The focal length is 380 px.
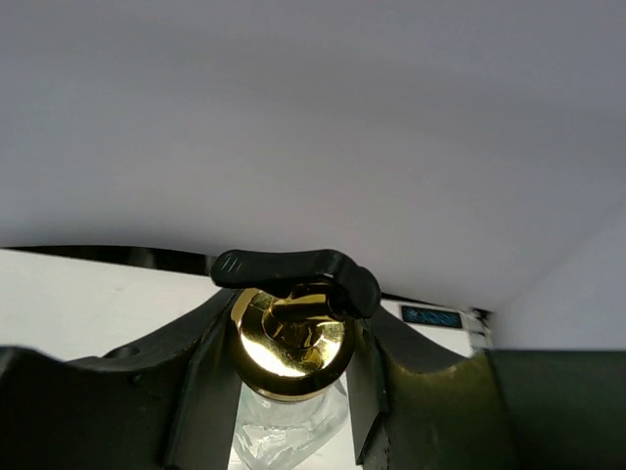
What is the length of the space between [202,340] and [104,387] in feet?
0.131

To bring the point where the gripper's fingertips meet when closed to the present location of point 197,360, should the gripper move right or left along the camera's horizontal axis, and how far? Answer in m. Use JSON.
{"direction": "left", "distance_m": 0.018}

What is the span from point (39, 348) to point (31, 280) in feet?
0.354

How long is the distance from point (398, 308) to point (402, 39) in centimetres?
41.4

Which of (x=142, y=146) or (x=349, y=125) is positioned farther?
(x=142, y=146)

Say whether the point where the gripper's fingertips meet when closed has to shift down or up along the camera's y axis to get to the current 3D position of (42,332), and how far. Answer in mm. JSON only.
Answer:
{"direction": "down", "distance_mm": 103}

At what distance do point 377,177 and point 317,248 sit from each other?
165 mm

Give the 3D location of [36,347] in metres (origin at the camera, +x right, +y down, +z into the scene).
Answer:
(-0.354, 0.136, 0.484)

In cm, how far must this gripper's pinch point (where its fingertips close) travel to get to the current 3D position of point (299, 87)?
29.3

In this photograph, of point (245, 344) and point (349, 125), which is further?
point (349, 125)

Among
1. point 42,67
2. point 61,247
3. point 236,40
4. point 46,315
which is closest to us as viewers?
point 236,40

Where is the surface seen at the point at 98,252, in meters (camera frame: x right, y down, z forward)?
(-0.342, 0.018, 0.605)

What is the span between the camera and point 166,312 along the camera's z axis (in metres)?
0.547

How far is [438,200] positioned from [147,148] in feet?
1.201

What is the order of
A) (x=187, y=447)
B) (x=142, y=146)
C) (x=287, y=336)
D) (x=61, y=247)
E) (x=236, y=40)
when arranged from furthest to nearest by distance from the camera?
1. (x=61, y=247)
2. (x=142, y=146)
3. (x=236, y=40)
4. (x=287, y=336)
5. (x=187, y=447)

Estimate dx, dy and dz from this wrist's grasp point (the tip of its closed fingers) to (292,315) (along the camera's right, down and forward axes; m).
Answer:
(0.001, 0.002, -0.053)

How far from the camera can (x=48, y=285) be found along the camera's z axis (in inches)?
21.14

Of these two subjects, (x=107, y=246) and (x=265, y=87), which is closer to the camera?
(x=265, y=87)

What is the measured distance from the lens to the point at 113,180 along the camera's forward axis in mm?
506

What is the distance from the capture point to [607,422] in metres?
0.030

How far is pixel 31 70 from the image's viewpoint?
38.9 cm

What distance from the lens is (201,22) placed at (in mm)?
344

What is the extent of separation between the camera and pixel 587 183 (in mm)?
440

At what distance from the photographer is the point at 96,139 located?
1.491 ft

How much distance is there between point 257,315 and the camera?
103 mm

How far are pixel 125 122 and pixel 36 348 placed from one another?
0.309m

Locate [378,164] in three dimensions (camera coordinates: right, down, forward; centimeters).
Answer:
(7.6, -9.1, 45.2)
